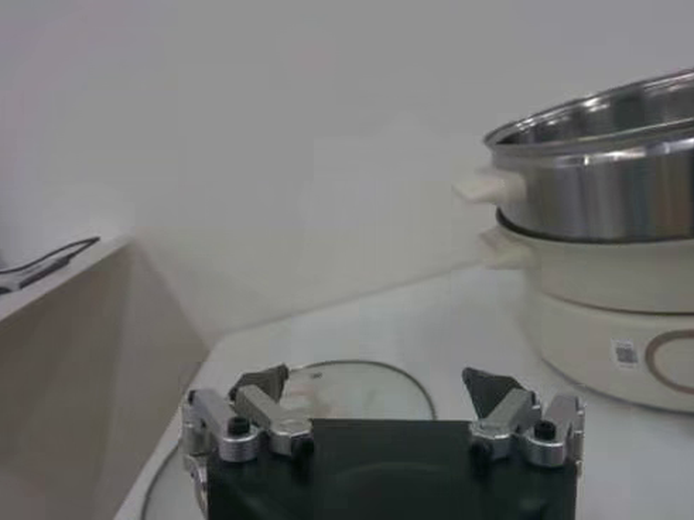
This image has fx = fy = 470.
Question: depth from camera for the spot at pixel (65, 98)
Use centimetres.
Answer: around 67.2 centimetres

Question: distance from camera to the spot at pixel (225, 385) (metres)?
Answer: around 0.607 metres

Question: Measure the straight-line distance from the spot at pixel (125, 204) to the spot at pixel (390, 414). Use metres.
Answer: around 0.517 metres

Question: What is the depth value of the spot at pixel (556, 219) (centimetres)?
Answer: around 34.6 centimetres

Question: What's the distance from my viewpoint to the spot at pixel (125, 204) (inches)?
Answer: around 28.1 inches

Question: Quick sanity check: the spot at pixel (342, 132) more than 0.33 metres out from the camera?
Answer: yes

